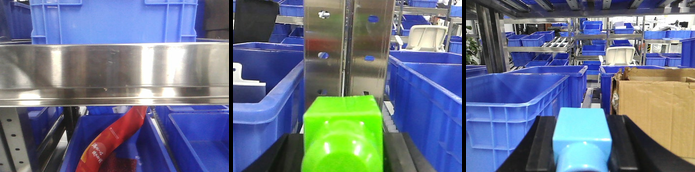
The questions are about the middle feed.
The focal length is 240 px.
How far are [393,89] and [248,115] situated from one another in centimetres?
49.4

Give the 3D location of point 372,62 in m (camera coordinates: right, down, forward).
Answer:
(0.031, -0.030, 0.303)

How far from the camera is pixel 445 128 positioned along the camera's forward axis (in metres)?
0.355

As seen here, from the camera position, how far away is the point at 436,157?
38.3 cm

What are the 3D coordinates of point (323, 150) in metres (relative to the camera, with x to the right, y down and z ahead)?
(-0.008, 0.021, 0.081)

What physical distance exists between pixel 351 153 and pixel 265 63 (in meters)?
0.671

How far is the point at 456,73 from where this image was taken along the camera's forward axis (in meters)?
0.697

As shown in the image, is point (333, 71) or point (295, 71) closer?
point (333, 71)

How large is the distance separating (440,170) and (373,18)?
24.3cm

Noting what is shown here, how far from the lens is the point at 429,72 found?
0.695m

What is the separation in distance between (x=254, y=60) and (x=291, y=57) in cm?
10.6

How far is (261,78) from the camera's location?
0.717 meters

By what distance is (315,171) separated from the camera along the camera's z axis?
3.20 inches

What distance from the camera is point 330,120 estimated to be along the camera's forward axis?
3.69 inches

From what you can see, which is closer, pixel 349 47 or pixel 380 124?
pixel 380 124

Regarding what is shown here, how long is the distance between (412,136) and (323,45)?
306 mm

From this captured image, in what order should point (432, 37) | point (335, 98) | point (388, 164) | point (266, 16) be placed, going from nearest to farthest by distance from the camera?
point (388, 164)
point (335, 98)
point (266, 16)
point (432, 37)

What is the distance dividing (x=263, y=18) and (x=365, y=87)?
183.3 cm

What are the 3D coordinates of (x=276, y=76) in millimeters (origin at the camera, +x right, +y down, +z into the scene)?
(-211, -27, 718)

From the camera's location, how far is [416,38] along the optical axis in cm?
249.5

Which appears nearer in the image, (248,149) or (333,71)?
(248,149)

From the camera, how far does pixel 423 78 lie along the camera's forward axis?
0.450m

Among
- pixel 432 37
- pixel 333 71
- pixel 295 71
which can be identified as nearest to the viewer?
pixel 333 71
